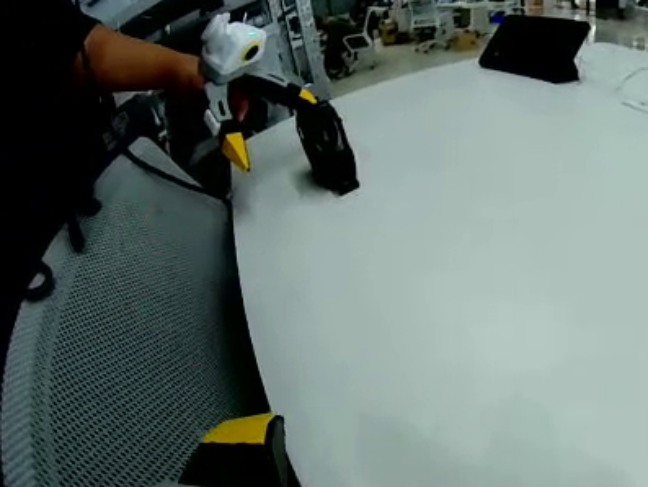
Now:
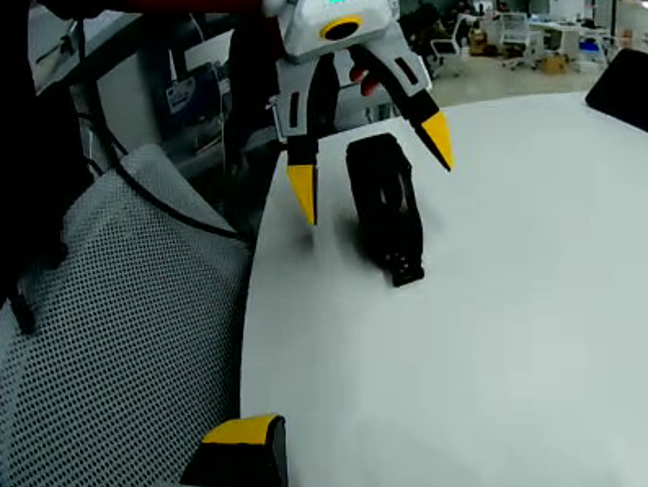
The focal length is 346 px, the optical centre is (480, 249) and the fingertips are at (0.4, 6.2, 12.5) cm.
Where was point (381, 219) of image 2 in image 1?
[324, 159]
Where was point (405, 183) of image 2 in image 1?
[339, 129]
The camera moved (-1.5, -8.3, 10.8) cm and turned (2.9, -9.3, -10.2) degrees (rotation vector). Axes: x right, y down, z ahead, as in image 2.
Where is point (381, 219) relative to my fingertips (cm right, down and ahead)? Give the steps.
Match in image 1: (324, 159)
Lens distortion: too large to triangulate
Estimated depth ≈ 24.5 cm
Right of the camera ≈ -7.3 cm
Down from the camera ≈ -2.2 cm
Offset = (right, down, depth) − fingertips = (-7.3, -2.2, 24.5) − (0.4, 6.2, 12.5) = (-7.7, -8.4, 12.0) cm
Between the fingers? no
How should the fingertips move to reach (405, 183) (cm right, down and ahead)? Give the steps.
Match in image 1: (339, 129)
Lens distortion: too large to triangulate
Estimated depth ≈ 24.7 cm
Right of the camera ≈ -5.5 cm
Down from the camera ≈ -4.8 cm
Offset = (right, down, depth) − fingertips = (-5.5, -4.8, 24.7) − (0.4, 6.2, 12.5) = (-5.9, -11.0, 12.2) cm
Between the fingers? no
